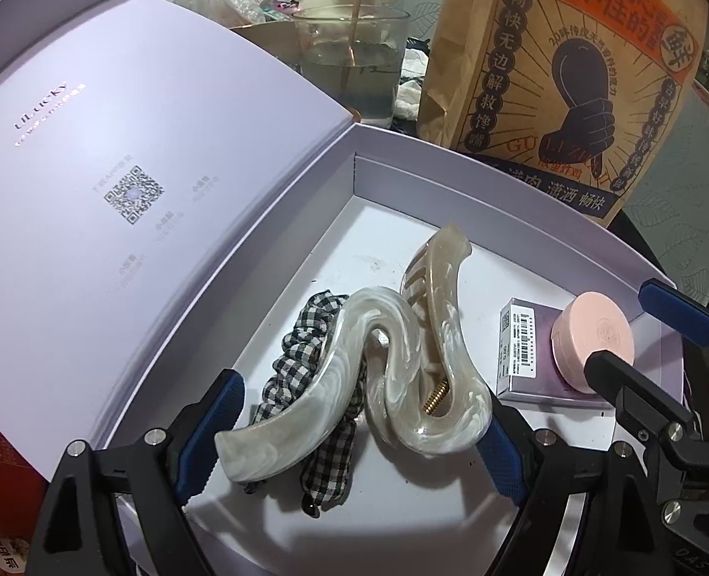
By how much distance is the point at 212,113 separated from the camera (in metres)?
0.110

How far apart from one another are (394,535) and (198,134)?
7.67 inches

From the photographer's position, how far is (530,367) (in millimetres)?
127

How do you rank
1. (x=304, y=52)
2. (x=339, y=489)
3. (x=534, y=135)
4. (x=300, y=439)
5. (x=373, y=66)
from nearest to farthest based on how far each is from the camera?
(x=300, y=439) < (x=339, y=489) < (x=534, y=135) < (x=304, y=52) < (x=373, y=66)

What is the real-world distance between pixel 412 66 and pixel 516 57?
11.30 inches

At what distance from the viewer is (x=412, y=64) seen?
0.321 meters

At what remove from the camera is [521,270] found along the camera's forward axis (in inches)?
6.72

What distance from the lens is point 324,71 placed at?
20.1 cm

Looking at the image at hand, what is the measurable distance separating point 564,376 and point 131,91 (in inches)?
9.71

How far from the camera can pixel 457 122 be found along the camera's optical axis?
0.134 meters

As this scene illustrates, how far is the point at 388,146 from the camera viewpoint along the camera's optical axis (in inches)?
6.09

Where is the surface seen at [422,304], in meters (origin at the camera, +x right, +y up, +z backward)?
(0.026, -0.006, -0.114)

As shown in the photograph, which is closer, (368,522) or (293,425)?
(293,425)

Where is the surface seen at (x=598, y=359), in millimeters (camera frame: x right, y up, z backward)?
(91, -26, -85)

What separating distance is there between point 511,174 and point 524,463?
0.157 meters

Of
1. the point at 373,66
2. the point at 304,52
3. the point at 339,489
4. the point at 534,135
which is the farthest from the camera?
the point at 373,66

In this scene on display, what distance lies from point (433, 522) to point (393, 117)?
0.306 metres

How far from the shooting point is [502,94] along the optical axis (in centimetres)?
11.7

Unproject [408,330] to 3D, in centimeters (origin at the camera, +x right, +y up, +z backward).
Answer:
(1.7, -1.4, -9.7)

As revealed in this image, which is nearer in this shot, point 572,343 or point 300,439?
point 300,439

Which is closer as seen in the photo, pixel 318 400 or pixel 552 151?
pixel 318 400

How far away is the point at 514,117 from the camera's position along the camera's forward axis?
126 mm

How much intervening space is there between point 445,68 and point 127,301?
206 millimetres
